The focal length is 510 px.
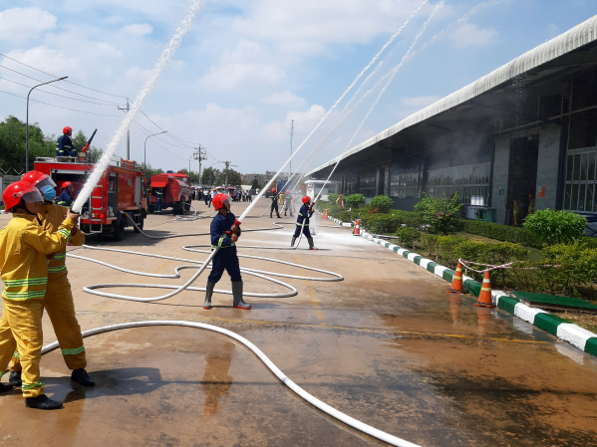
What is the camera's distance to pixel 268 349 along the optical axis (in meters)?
5.38

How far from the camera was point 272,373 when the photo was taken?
4678mm

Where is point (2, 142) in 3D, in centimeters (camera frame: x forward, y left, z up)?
(4813, 2891, 789)

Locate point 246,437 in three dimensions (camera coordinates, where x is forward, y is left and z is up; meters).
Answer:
(3.41, 0.35, -1.43)

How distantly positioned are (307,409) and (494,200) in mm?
21720

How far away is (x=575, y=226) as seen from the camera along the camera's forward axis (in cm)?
1153

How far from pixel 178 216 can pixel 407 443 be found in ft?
88.7

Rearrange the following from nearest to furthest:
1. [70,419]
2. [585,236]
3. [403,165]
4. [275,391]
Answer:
[70,419] → [275,391] → [585,236] → [403,165]

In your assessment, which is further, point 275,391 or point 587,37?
point 587,37

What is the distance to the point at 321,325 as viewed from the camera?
6.58 metres

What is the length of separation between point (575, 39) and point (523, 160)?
11709 mm

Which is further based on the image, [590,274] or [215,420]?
[590,274]

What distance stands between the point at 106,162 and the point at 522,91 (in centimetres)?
1549

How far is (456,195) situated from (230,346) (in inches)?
581

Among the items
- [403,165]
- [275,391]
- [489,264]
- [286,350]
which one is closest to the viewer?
[275,391]

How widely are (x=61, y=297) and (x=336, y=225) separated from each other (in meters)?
23.6

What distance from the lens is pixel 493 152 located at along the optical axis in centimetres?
2423

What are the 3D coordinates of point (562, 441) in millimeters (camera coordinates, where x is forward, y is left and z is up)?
(3667, -1816, -1507)

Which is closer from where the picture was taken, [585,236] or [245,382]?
[245,382]

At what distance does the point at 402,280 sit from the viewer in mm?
10586

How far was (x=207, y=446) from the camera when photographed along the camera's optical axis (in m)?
3.24

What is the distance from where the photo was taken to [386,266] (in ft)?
40.9

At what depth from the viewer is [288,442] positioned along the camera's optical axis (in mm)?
3376
